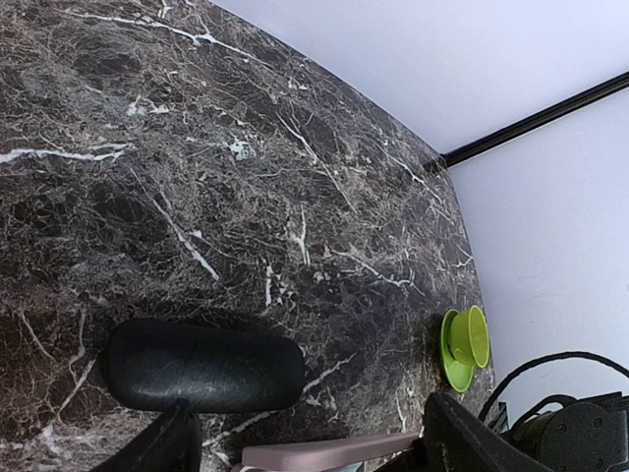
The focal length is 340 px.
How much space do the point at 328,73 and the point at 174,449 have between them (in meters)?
0.595

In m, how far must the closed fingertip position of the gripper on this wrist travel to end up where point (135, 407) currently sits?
0.141

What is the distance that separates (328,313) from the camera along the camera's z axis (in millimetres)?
356

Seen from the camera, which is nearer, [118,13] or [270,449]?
[270,449]

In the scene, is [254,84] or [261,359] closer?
[261,359]

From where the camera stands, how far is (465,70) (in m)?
0.598

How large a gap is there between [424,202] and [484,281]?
36.6 cm

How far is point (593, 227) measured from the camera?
0.640 metres

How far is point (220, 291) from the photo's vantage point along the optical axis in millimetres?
271

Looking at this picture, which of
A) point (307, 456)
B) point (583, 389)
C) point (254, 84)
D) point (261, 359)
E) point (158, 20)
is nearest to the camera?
point (307, 456)

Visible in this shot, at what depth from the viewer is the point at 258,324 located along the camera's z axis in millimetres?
288

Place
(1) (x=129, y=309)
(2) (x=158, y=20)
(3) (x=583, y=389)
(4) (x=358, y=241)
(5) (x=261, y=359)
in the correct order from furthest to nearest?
(3) (x=583, y=389), (4) (x=358, y=241), (2) (x=158, y=20), (5) (x=261, y=359), (1) (x=129, y=309)

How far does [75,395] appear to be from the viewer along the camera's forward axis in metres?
0.164

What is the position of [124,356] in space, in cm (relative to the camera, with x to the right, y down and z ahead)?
(-10.7, 7.0, 17.1)

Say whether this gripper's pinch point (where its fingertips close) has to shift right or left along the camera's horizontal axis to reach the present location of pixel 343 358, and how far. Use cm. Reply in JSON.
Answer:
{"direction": "right", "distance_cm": 3.8}

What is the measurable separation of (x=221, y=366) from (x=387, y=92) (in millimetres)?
638

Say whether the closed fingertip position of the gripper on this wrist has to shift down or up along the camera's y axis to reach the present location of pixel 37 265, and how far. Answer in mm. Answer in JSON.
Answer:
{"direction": "up", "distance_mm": 36}

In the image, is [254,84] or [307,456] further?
[254,84]

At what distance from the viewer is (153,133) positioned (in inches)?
10.57

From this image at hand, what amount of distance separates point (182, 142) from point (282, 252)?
0.474ft

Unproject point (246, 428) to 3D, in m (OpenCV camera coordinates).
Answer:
(-0.049, 0.155, 0.242)

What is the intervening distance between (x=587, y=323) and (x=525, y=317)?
0.175m

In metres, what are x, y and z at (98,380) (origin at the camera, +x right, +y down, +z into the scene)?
(-0.136, 0.093, 0.179)

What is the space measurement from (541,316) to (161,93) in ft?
3.028

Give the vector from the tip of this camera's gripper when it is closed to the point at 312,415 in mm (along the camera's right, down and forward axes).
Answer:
(3, 116, 201)

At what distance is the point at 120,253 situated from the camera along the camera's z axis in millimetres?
219

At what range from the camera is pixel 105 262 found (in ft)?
0.687
